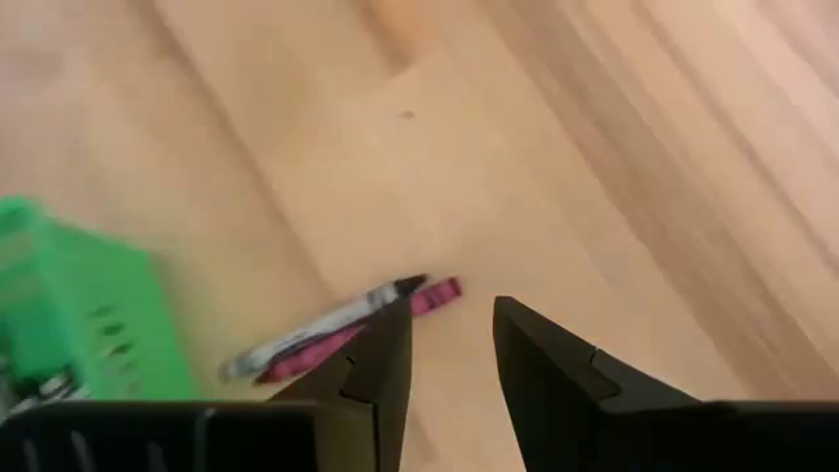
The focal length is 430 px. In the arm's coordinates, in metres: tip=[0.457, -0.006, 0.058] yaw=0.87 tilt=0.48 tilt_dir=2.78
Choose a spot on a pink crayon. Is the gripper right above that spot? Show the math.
Pink crayon: at (443, 293)
Going straight down, the gripper lands at: (468, 299)
Gap right in the picture ≈ -0.008 m
Gap up in the picture ≈ 0.002 m
Picture right, in the arm's axes = (cos(yaw), sin(yaw)) = (cos(0.87), sin(0.87)) = (0.645, 0.764)
Picture up, in the arm's axes = (-sin(yaw), cos(yaw)) = (-0.764, 0.645)
Move = gap right · picture right + gap up · picture up = -0.008 · (0.645, 0.764) + 0.002 · (-0.764, 0.645) = (-0.007, -0.005) m
New position = tip + move = (0.457, -0.006) + (-0.007, -0.005) = (0.450, -0.011) m
Distance to move = √((-0.007)² + (-0.005)²) = 0.009 m
Lined up (within 0.02 m)? 0.009 < 0.02, so yes
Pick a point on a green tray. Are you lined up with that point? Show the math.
Green tray: at (85, 321)
Going straight down, the gripper lands at: (468, 299)
Gap right in the picture ≈ -0.115 m
Gap up in the picture ≈ -0.006 m
Picture right, in the arm's axes = (cos(yaw), sin(yaw)) = (cos(0.87), sin(0.87)) = (0.645, 0.764)
Picture up, in the arm's axes = (-sin(yaw), cos(yaw)) = (-0.764, 0.645)
Move = gap right · picture right + gap up · picture up = -0.115 · (0.645, 0.764) + (-0.006) · (-0.764, 0.645) = (-0.070, -0.092) m
New position = tip + move = (0.457, -0.006) + (-0.070, -0.092) = (0.387, -0.098) m
Distance to move = √((-0.070)² + (-0.092)²) = 0.116 m
Lined up (within 0.02 m)? 0.116 ≥ 0.02, so no
